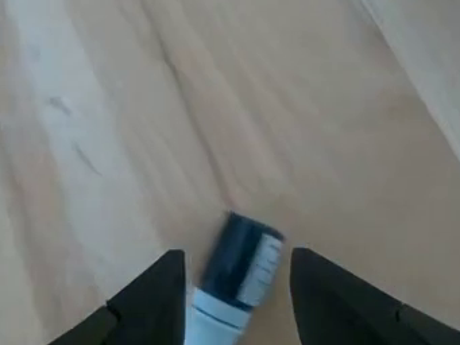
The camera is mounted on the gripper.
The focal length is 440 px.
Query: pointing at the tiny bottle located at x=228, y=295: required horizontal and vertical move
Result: 0.0 inches to the left; 0.5 inches down
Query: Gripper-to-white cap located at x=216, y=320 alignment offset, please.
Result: 0.2 inches to the left; 0.7 inches down
